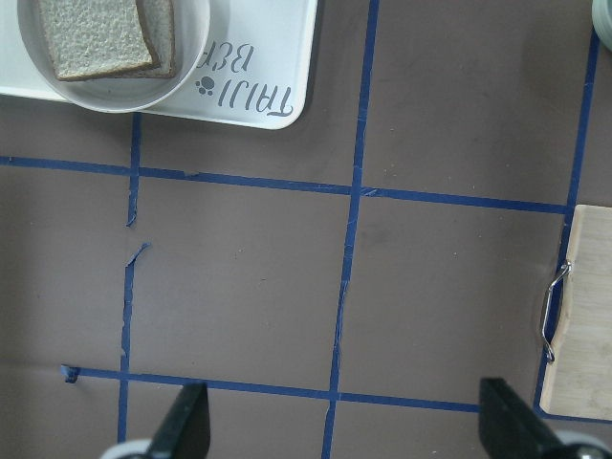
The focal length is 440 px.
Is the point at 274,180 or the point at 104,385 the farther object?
the point at 104,385

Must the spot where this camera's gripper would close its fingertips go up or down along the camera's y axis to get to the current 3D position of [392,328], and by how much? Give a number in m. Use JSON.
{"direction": "down", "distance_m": 0.055}

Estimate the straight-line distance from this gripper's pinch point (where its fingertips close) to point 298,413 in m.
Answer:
0.393

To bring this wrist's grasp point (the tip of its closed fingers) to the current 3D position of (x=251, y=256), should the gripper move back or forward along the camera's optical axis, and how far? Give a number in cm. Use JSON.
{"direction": "forward", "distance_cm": 33.7}

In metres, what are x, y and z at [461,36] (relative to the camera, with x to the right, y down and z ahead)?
(0.161, -0.203, 0.466)

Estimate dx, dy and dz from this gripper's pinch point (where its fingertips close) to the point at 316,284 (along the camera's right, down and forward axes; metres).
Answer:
(-0.003, 0.004, 0.340)

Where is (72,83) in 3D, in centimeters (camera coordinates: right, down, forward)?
(-24.6, -15.3, 46.3)

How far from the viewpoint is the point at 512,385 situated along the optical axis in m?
0.510

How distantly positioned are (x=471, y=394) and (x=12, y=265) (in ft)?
1.784

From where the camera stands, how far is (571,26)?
463 millimetres

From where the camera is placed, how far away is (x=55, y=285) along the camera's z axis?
0.502m

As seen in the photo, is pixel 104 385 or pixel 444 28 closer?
pixel 444 28

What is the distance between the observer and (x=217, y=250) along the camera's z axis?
0.495 metres

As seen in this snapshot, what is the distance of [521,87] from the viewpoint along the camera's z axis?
47.1cm

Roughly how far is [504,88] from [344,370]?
0.356 m

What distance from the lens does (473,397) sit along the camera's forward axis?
0.513 metres

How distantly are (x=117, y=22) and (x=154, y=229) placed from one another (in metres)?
0.212

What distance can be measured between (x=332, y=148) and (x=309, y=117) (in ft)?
0.137

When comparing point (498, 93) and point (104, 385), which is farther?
point (104, 385)

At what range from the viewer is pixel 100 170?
0.487 meters

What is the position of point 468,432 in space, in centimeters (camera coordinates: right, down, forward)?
(18.7, 23.7, 51.8)

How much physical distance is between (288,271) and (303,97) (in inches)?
7.46

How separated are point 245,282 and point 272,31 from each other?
273mm

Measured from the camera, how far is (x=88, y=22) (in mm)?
437

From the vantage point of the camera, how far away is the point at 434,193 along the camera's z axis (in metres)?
0.487
